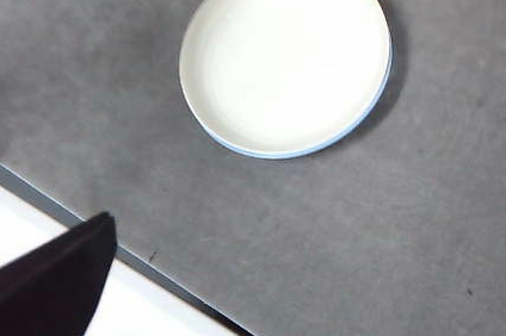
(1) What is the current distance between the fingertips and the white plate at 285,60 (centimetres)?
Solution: approx 40.6 cm
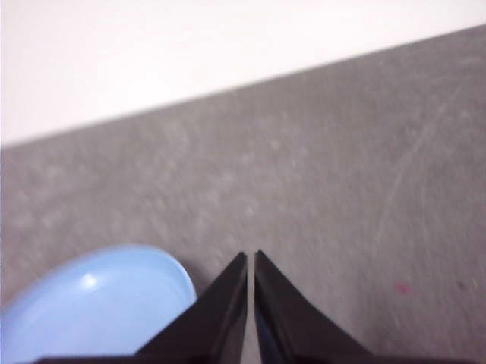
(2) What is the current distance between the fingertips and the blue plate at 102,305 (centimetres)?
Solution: approx 24.0 cm
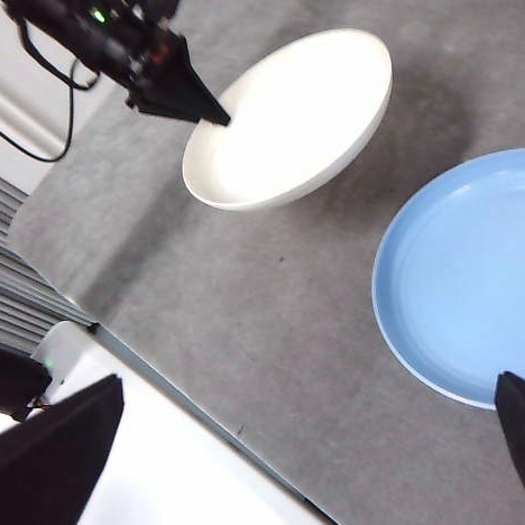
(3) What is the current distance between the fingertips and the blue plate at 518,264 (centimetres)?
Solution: approx 28.8 cm
